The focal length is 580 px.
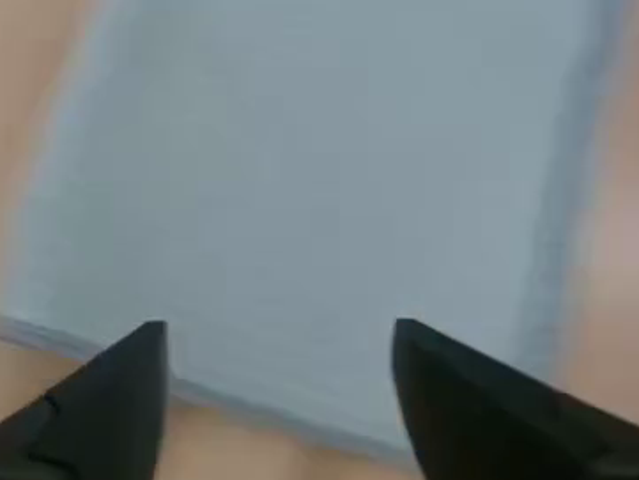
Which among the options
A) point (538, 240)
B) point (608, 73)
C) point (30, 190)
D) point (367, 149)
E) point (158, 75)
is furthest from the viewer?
point (608, 73)

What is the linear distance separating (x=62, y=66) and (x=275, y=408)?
0.13 metres

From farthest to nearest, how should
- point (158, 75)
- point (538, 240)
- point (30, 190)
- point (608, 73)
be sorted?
point (608, 73) → point (538, 240) → point (158, 75) → point (30, 190)

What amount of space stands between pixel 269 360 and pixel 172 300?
0.124ft

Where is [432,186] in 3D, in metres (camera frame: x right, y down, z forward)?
(0.041, -0.020, 0.221)

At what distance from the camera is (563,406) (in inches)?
2.97

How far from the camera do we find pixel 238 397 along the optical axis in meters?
0.18

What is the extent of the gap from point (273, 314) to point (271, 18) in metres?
0.10

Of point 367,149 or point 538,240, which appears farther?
point 538,240

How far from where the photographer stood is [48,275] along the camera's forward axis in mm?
165

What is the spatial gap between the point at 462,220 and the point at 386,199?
3.2 cm

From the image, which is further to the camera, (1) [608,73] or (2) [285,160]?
(1) [608,73]

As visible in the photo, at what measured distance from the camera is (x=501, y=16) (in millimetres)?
244

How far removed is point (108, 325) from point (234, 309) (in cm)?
4.1

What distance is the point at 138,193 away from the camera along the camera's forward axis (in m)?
0.18

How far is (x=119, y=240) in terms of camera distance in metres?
0.17

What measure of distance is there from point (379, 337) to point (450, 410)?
11.9 cm

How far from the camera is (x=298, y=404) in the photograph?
190mm

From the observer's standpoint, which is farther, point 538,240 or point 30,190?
point 538,240

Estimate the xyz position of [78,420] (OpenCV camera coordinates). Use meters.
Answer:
(-0.028, 0.021, 0.063)

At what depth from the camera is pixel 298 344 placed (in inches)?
7.59

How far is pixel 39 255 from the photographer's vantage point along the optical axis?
165 millimetres

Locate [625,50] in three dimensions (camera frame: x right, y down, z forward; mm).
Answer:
(129, -81, 267)
